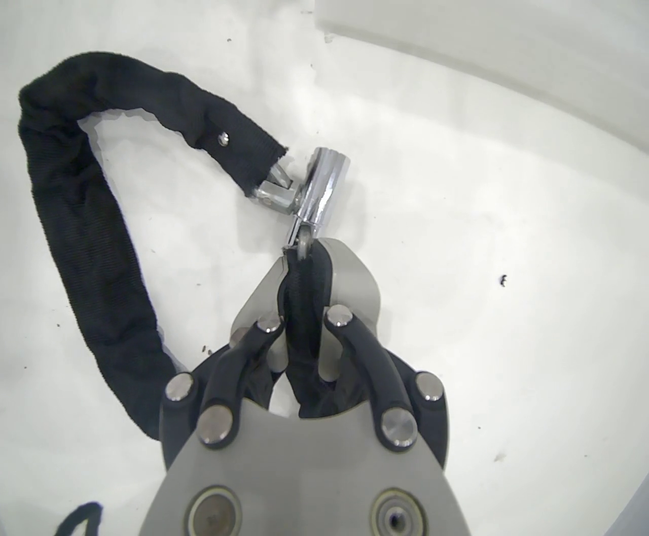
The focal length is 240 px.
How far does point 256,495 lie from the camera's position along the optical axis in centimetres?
4.6

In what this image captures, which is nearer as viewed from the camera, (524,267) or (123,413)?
(524,267)

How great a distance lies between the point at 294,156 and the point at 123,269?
108 millimetres

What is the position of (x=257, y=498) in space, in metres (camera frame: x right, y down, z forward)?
(-0.011, 0.047, 0.046)

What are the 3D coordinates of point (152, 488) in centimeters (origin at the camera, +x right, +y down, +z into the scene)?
(-11.7, 16.8, 16.5)

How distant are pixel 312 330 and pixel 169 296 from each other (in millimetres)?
89

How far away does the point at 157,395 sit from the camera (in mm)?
130

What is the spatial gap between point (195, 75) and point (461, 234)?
161mm

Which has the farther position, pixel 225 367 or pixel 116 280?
pixel 116 280

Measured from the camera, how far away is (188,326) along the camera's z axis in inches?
5.57

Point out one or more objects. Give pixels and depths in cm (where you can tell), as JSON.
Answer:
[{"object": "black-sleeved chain", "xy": [86, 229]}, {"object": "lock", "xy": [323, 187], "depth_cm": 11.2}]

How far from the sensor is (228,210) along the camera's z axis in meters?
0.130

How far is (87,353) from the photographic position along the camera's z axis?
14.7cm

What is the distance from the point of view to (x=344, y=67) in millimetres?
116

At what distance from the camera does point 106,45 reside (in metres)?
0.115

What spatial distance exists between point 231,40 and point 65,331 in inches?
7.66

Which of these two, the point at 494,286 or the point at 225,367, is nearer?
the point at 225,367

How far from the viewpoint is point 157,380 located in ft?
0.430
